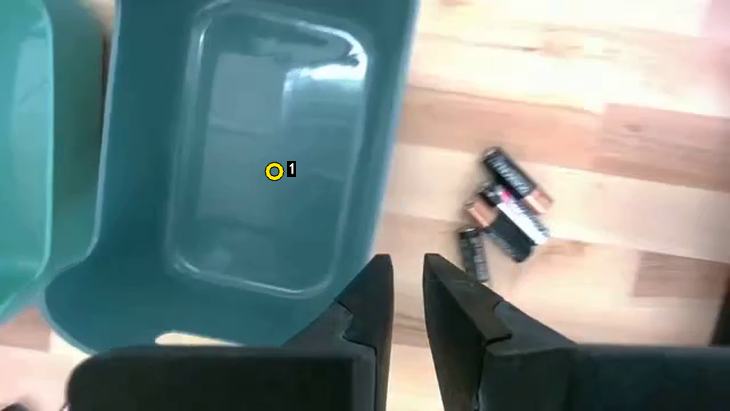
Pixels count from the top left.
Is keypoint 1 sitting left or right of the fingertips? left
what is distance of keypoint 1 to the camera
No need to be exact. 23 cm
